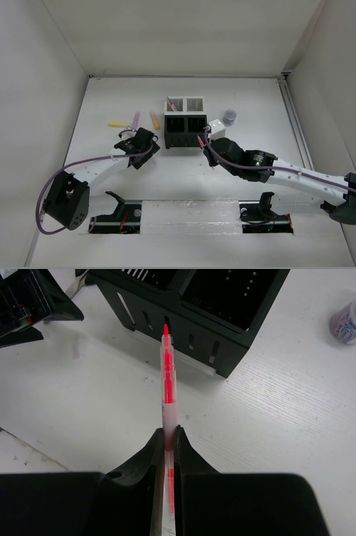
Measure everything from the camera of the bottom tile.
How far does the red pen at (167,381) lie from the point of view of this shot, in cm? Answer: 13.3
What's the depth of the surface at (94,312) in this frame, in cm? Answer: 36.4
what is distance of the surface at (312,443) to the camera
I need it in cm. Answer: 32.5
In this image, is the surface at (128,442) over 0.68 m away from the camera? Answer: no
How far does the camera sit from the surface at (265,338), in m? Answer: 0.346
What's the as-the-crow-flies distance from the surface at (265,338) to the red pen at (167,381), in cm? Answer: 27.2
